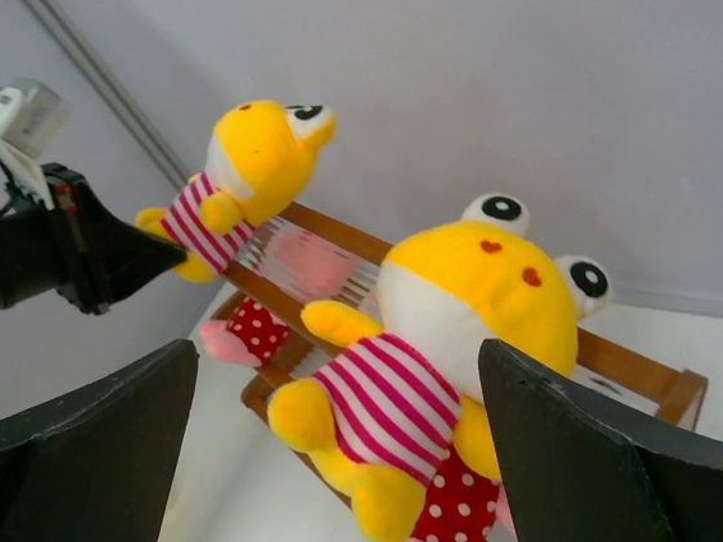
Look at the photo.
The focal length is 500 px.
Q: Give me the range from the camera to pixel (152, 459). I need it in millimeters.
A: In this image, the depth of pixel (152, 459) is roughly 112 mm.
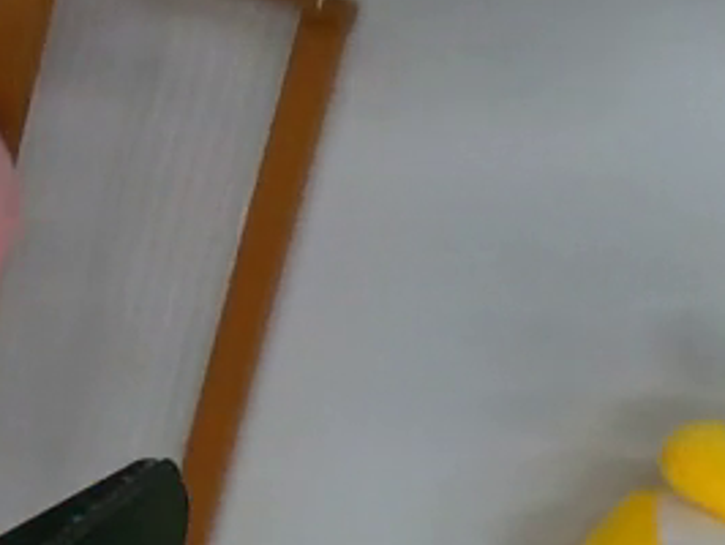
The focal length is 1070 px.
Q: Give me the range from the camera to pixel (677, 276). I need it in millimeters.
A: In this image, the depth of pixel (677, 276) is roughly 433 mm.
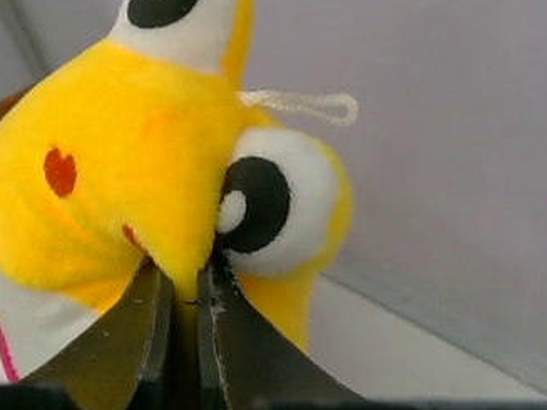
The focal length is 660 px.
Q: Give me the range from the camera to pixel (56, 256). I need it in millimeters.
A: In this image, the depth of pixel (56, 256) is roughly 139 mm.
